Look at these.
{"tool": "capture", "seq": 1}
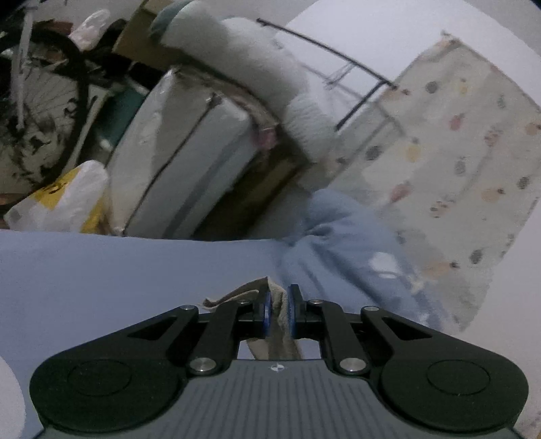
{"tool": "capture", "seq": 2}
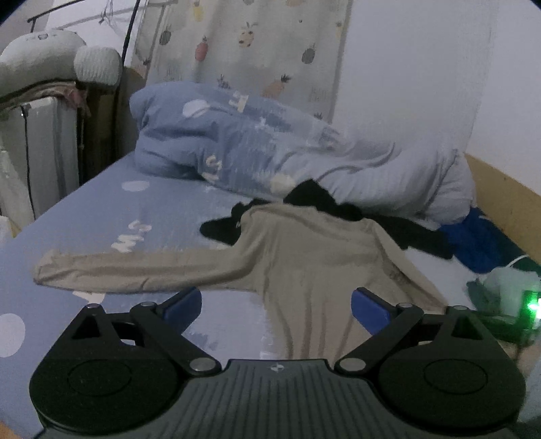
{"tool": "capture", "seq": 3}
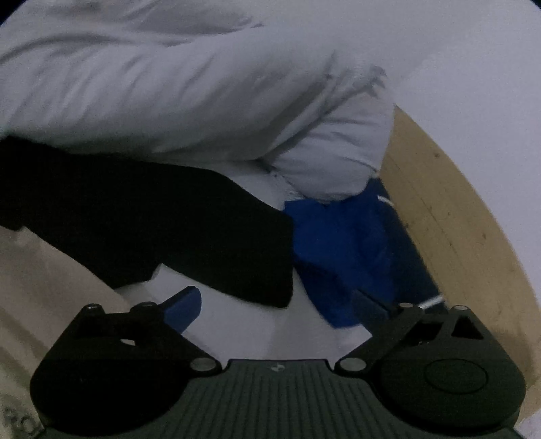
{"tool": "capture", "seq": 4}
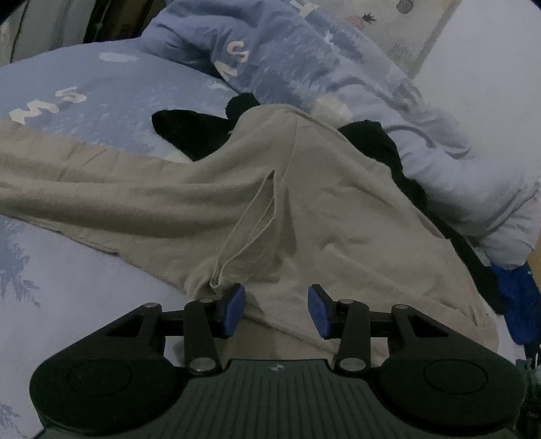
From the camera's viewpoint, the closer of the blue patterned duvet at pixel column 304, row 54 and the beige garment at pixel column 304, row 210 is the beige garment.
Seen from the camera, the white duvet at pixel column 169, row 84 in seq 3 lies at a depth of 0.260 m.
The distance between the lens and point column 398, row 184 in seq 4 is 0.398 m.
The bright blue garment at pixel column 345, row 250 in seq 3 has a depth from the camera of 0.480 m.
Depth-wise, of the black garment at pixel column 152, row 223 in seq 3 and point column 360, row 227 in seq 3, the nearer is the black garment at pixel column 152, row 223 in seq 3.
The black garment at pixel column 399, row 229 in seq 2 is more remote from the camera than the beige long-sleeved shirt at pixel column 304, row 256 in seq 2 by 0.273 m.
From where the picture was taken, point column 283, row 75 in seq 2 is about 1.086 m away.
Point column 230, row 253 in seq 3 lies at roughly 0.334 m from the camera.
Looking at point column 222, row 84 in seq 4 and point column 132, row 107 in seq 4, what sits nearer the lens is point column 132, row 107 in seq 4.
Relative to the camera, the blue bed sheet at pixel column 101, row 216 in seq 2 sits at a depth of 0.517 m.
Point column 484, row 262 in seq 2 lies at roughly 0.748 m from the camera.
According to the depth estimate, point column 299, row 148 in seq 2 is 0.854 m from the camera.
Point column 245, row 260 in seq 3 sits 0.344 m from the camera.
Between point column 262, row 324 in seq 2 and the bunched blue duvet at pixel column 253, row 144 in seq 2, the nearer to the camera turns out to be point column 262, row 324 in seq 2.
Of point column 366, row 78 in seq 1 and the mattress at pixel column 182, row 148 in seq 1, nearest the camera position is the mattress at pixel column 182, row 148 in seq 1.
